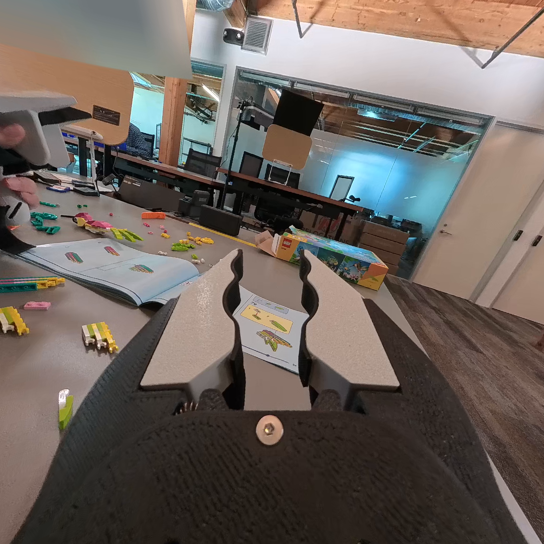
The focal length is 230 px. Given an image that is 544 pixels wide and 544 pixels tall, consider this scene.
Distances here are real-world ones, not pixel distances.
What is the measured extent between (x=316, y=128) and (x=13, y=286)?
4.21m

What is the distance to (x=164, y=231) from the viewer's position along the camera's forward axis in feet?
1.73

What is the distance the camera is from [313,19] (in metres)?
3.14

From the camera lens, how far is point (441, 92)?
9.976 ft

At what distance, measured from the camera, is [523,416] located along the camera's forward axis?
4.422 ft

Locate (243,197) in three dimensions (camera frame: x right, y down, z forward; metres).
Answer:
(-0.292, -0.760, 2.314)

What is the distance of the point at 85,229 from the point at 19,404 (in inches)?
14.81

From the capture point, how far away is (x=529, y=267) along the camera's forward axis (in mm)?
3333

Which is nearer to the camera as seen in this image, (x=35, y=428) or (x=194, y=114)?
(x=35, y=428)

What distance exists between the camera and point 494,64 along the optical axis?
111.68 inches

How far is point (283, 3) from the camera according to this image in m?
3.17

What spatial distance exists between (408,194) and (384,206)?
36.8 centimetres

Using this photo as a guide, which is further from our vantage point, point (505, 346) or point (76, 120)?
point (505, 346)

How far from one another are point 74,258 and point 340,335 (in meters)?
0.37

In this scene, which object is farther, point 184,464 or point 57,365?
point 57,365

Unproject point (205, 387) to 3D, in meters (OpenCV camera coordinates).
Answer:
(-0.019, 0.033, 0.066)

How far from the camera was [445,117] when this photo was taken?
317.4 cm
